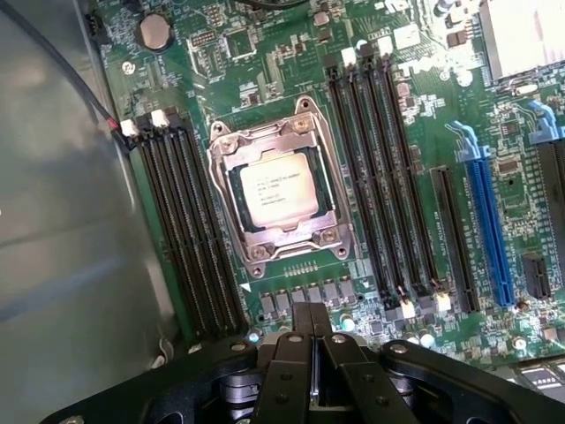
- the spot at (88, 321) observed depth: 16.4 centimetres
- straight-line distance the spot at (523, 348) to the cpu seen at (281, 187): 18.1 centimetres
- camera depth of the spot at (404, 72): 20.3 centimetres
